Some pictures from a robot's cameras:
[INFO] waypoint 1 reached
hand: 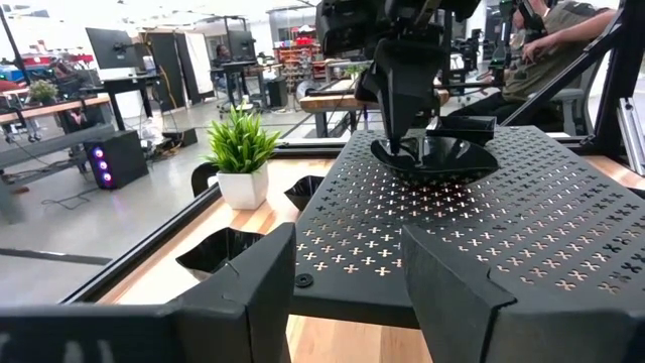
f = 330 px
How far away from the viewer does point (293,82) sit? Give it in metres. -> The depth is 4.75 m.
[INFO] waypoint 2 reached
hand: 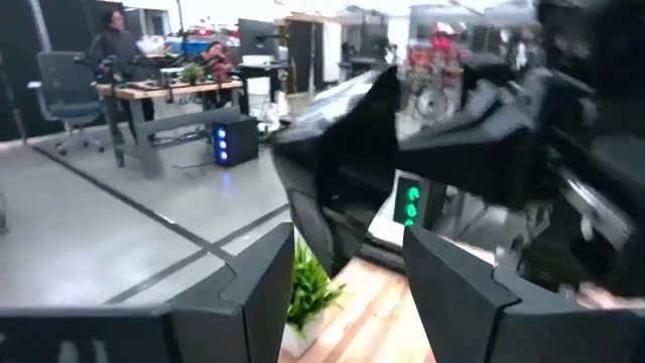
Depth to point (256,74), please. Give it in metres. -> That's 4.15 m.
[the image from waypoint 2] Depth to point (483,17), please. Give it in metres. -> 4.24 m, roughly.
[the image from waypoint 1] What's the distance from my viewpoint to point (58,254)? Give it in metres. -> It's 2.34 m away.
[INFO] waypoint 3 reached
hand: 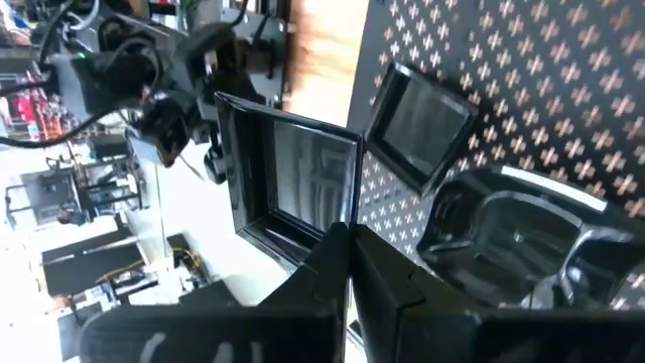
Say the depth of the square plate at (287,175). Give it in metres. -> It's about 0.13 m away.
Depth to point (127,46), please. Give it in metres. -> 0.34 m.
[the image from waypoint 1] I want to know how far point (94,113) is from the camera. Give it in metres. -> About 3.56 m from the camera.
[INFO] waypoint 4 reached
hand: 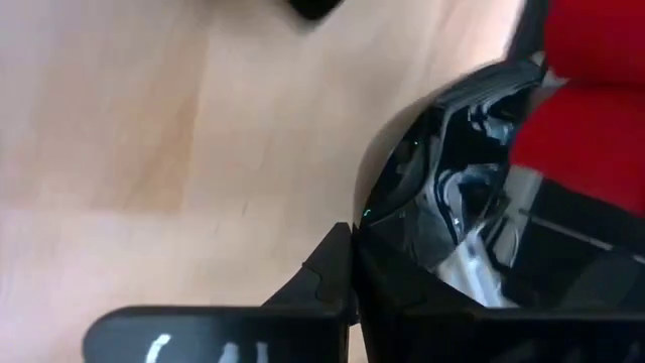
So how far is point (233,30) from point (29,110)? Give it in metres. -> It comes to 0.06 m.
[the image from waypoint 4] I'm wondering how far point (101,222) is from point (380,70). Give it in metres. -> I'd say 0.11 m.
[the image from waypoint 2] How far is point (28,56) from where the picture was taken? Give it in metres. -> The camera is 3.99 m from point (28,56).
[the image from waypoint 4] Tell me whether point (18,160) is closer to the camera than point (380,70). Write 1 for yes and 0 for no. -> 1
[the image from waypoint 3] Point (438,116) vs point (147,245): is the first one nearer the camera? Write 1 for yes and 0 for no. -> 1
